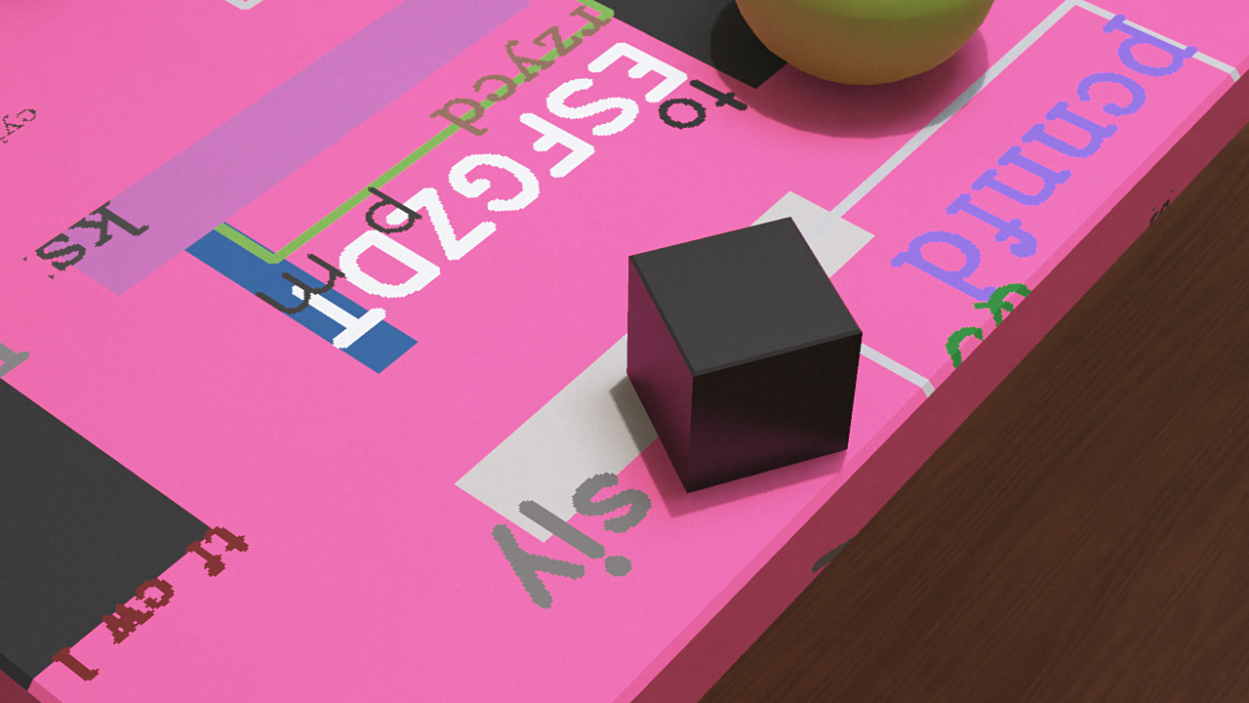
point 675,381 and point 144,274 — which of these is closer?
point 675,381

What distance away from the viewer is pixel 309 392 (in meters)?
0.480

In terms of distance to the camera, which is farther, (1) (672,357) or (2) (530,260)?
(2) (530,260)

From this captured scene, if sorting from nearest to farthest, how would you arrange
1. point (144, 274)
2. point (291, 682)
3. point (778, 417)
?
point (291, 682) < point (778, 417) < point (144, 274)

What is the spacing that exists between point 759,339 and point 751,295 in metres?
0.013

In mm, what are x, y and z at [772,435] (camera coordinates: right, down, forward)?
(32, 18, 457)

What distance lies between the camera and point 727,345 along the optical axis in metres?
0.439

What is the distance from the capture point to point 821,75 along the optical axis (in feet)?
1.779

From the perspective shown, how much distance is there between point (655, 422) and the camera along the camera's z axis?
471 millimetres

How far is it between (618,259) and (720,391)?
0.081 meters

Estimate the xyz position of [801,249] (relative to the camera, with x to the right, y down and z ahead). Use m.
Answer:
(0.038, -0.022, 0.460)

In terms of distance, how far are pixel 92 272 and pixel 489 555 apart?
0.426 ft

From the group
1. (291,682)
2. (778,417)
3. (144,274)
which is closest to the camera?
(291,682)

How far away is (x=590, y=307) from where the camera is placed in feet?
1.642

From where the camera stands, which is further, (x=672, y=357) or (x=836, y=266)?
(x=836, y=266)

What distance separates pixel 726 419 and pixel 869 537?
0.816 metres

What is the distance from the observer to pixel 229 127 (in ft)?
1.787

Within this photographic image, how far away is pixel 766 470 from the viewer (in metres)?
0.464

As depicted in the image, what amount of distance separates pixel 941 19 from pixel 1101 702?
0.726 metres

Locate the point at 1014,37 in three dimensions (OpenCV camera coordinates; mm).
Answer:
(105, -85, 574)

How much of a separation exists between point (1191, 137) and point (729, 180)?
12.5 centimetres

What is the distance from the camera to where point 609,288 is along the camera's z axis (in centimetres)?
50.5

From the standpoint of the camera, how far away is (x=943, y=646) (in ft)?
3.919
